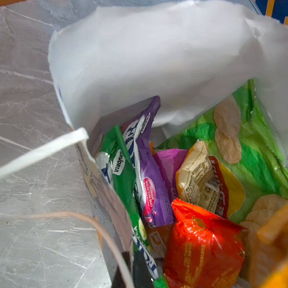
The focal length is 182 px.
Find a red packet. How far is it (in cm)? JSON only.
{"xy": [202, 245], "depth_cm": 14.7}
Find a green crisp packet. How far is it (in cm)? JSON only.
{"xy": [258, 156], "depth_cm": 16.6}
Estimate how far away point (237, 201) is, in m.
0.201
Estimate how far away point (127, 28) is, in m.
0.104
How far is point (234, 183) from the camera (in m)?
0.199
